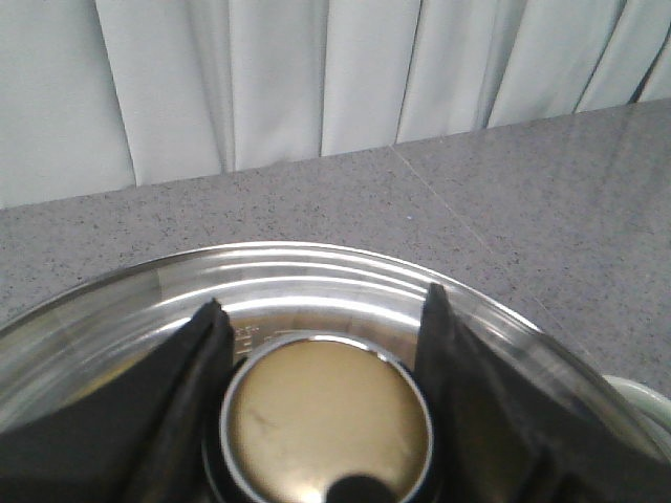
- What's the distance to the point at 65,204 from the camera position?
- 46.4 centimeters
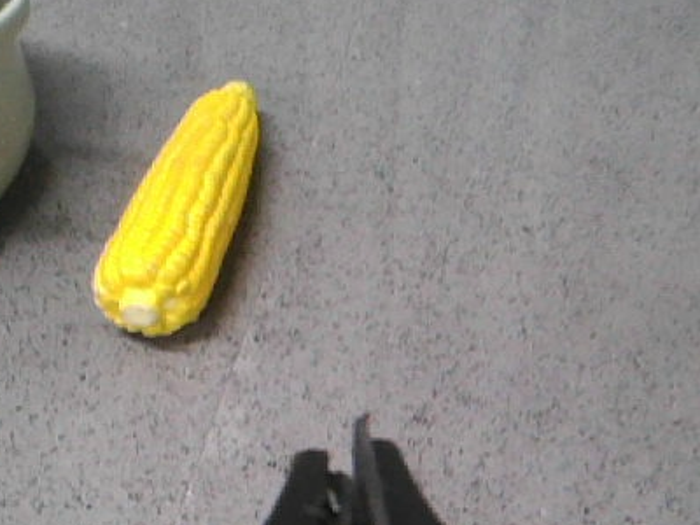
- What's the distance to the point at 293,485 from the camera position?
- 10.0 centimeters
